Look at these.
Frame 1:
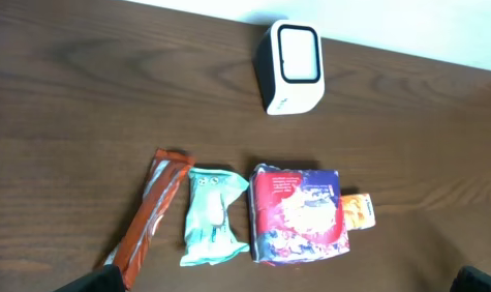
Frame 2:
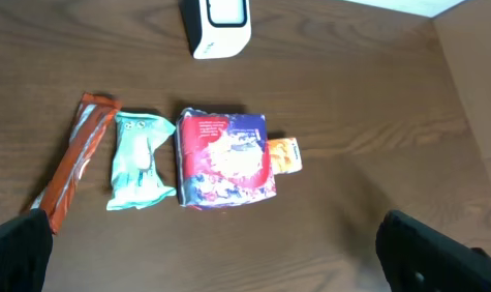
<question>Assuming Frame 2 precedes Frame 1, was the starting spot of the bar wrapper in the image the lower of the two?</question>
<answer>No.</answer>
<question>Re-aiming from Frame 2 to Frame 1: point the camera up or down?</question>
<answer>Up.</answer>
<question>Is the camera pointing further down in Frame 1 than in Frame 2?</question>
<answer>No.</answer>
